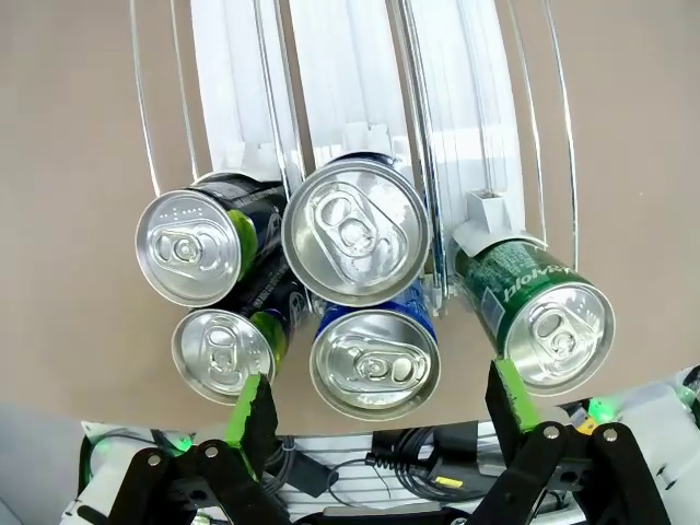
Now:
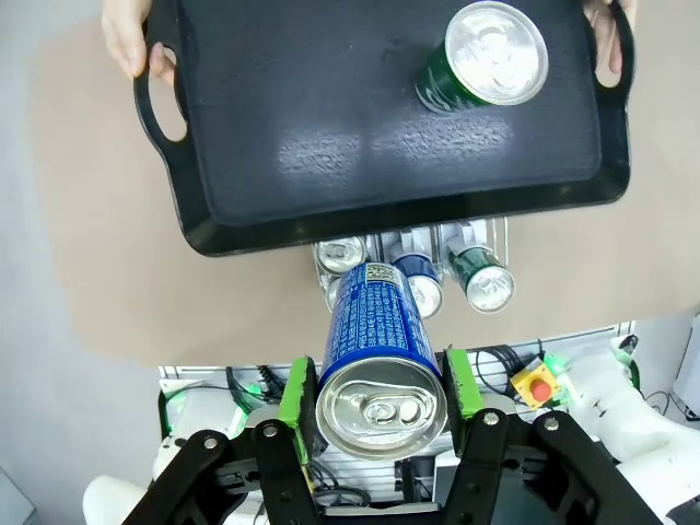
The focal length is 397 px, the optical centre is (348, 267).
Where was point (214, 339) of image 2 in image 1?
[99, 387]
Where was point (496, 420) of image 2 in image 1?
on the gripper
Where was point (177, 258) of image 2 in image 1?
[40, 268]
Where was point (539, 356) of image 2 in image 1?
[583, 403]
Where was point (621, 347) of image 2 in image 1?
[686, 383]
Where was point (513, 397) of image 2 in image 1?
hidden
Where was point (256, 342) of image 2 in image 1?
[150, 397]
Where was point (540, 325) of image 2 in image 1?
[605, 374]
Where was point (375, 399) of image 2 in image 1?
moved
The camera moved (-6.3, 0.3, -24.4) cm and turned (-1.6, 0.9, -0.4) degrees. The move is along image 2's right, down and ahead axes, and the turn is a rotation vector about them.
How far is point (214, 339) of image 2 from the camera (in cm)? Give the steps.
In image 1: (99, 387)
Lens distortion: too large to triangulate
Depth ~ 59.5 cm
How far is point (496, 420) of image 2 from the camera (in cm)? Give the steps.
In image 1: it moves with the camera, so can't triangulate
Depth ~ 10.2 cm
